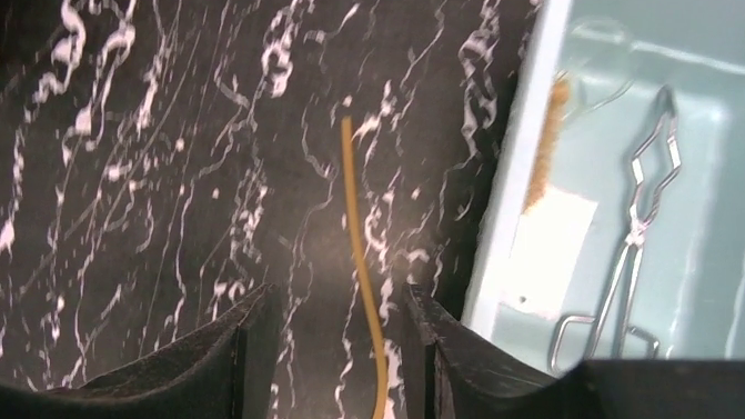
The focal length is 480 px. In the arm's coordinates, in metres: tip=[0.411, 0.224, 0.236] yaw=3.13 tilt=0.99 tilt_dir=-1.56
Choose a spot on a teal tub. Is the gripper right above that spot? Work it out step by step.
Teal tub: pixel (716, 31)
Spot straight below the gripper: (359, 292)
Error right in the picture ~ 0.245 m
Error up in the picture ~ 0.174 m
Picture right, in the arm's axes = (cos(yaw), sin(yaw)) = (cos(3.13), sin(3.13)) = (-1.000, 0.012)
Picture up, in the arm's axes = (-sin(yaw), cos(yaw)) = (-0.012, -1.000)
Move = error right * picture right + error up * picture up = 0.245 * (-1.000, 0.012) + 0.174 * (-0.012, -1.000) = (-0.247, -0.171) m
New position = tip + move = (0.411, 0.224) + (-0.247, -0.171) = (0.164, 0.053) m
Length of the move = sqrt((-0.247)**2 + (-0.171)**2) = 0.300 m
Lined up (within 0.02 m)? 0.300 >= 0.02, so no
